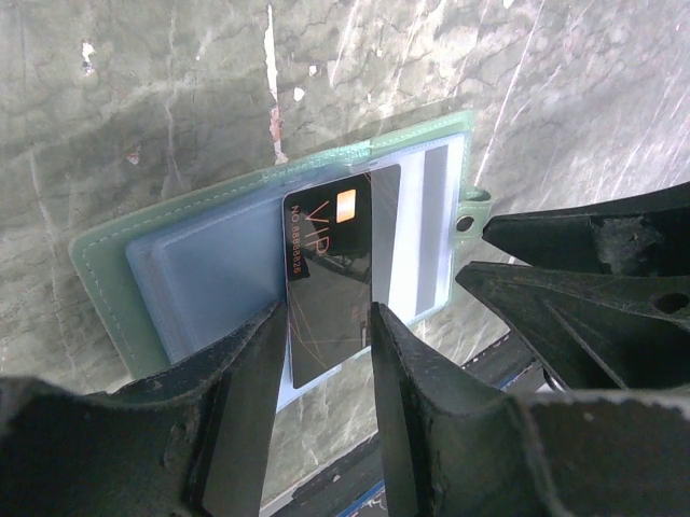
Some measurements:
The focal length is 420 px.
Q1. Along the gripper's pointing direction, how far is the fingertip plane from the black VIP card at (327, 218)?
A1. Approx. 2.4 cm.

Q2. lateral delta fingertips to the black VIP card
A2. Roughly 0.7 cm left for the black VIP card.

